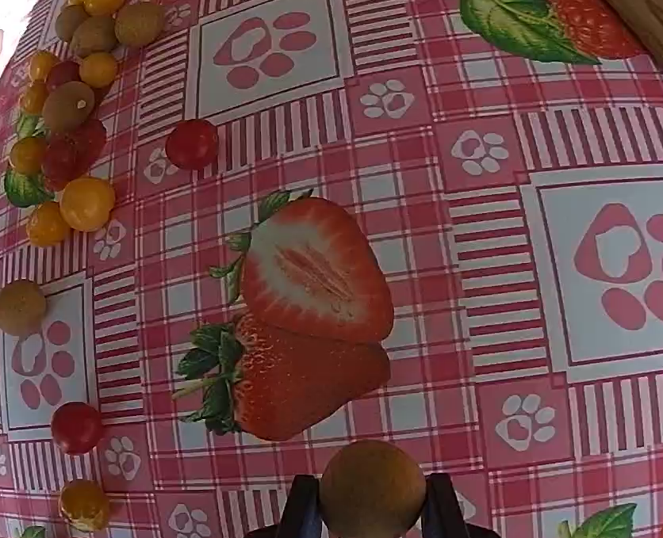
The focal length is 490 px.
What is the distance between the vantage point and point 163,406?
0.177 metres

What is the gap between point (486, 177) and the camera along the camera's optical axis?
6.44 inches

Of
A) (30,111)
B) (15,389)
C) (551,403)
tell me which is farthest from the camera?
(30,111)

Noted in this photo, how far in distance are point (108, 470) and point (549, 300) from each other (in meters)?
0.185

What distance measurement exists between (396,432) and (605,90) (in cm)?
15.1

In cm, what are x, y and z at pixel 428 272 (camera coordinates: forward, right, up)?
(16.1, 3.2, -0.1)

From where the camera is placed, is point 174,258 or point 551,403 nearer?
point 551,403

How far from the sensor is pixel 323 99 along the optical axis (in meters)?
0.188

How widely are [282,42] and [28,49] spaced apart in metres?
0.213

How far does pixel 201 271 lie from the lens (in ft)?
0.610

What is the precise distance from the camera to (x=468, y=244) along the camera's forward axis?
0.525 ft

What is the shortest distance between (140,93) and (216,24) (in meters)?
0.049

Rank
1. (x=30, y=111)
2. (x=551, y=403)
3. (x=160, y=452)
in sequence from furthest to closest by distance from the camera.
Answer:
1. (x=30, y=111)
2. (x=160, y=452)
3. (x=551, y=403)

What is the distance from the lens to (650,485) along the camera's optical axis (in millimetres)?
124

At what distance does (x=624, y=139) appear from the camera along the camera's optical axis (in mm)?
153

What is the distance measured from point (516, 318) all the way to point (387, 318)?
0.043 metres

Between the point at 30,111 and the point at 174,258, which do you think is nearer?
the point at 174,258

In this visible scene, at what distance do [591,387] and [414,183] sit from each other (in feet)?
0.301

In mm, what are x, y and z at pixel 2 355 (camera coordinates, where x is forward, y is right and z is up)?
(212, -174, -35)

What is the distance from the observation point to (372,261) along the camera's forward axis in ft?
0.548

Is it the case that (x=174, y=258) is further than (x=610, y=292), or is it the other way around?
(x=174, y=258)

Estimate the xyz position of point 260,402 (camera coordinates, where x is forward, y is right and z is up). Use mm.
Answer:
(166, -25, -46)

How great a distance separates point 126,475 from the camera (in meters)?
0.176
